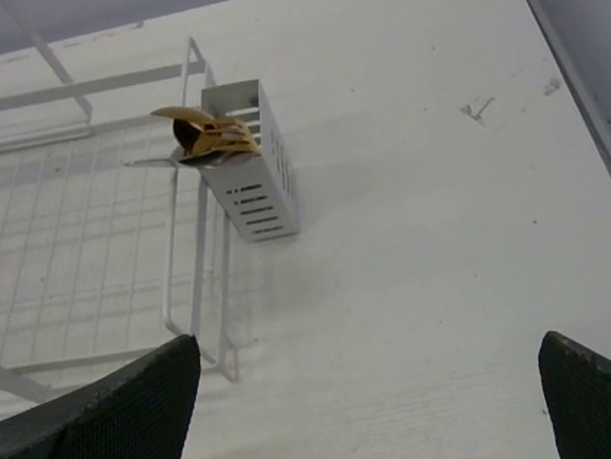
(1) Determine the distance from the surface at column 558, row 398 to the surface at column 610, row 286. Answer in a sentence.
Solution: distance from the surface at column 558, row 398 to the surface at column 610, row 286 is roughly 36.4 cm
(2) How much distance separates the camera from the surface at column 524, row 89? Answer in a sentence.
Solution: Relative to the camera, the surface at column 524, row 89 sits at a depth of 56.2 cm.
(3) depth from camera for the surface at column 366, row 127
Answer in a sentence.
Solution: From the lens, the surface at column 366, row 127 is about 57.7 cm away.
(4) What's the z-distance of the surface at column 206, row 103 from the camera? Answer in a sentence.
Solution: As far as I can tell, the surface at column 206, row 103 is 47.0 cm from the camera.
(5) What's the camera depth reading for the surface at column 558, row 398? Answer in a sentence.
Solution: The depth of the surface at column 558, row 398 is 12.6 cm.
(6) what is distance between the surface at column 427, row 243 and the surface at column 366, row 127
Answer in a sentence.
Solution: Measured in 3D, the distance from the surface at column 427, row 243 to the surface at column 366, row 127 is 14.8 cm.
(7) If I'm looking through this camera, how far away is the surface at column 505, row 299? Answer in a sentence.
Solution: Relative to the camera, the surface at column 505, row 299 sits at a depth of 45.2 cm.
